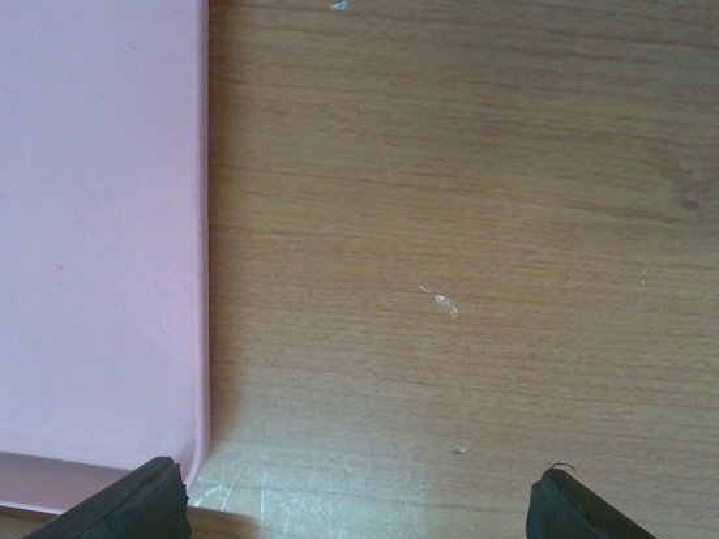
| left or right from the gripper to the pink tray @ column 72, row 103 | left |
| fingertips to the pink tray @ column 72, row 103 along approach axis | 3.4 inches |
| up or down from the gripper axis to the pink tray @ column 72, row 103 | up |
